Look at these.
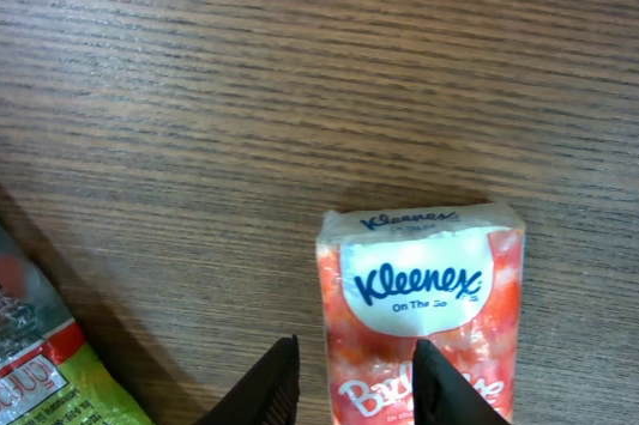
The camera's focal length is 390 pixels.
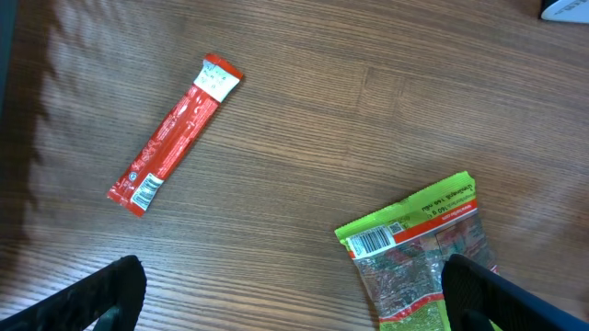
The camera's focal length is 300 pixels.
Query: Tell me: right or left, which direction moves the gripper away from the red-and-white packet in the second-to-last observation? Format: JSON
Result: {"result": "left"}
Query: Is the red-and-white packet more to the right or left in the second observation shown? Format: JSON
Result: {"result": "left"}
